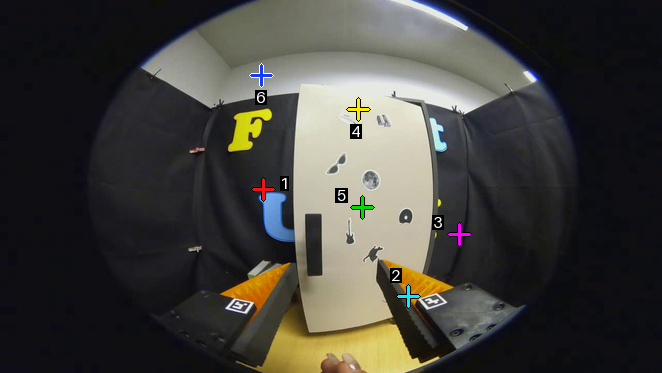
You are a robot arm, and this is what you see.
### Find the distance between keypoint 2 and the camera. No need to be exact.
The depth is 8 cm.

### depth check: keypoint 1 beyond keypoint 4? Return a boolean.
true

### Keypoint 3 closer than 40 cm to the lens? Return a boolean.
false

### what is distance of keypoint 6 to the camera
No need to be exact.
Approximately 97 cm.

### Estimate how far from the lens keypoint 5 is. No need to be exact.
I'd estimate 35 cm.

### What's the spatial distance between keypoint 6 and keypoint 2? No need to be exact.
163 cm or so.

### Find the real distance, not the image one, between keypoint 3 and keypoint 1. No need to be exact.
I get 134 cm.

